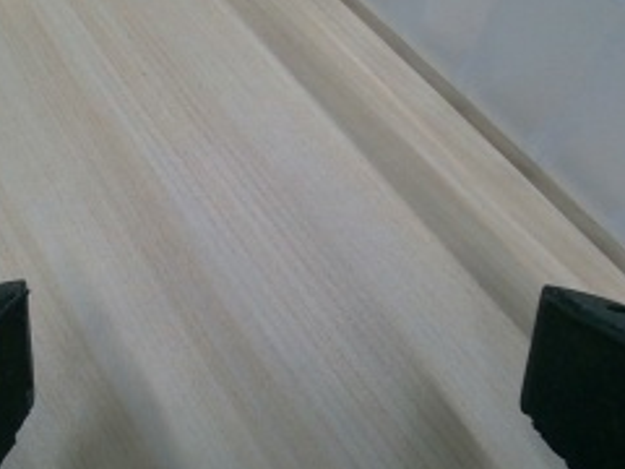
distance camera point (9, 295)
A) 144 mm
B) 75 mm
Answer: B
Please report the distance between the lens and point (308, 420).
A) 24 mm
B) 52 mm
C) 112 mm
D) 11 mm
Answer: C
Quick one: point (183, 311) or point (433, 11), which is farther out from the camera?
A) point (433, 11)
B) point (183, 311)
Answer: A
Point (532, 40) is it farther from camera than point (608, 433)?
A) Yes
B) No
Answer: A
How far into the scene is point (410, 423), counting from the camera?
A) 174 mm
B) 115 mm
C) 76 mm
D) 50 mm
Answer: B
Roughly how far is point (9, 295) from point (433, 11) in the actual scene?
A) 120 mm
B) 59 mm
Answer: A
What's the distance between point (183, 311) and point (410, 423)?
A) 52 mm
B) 94 mm
Answer: A
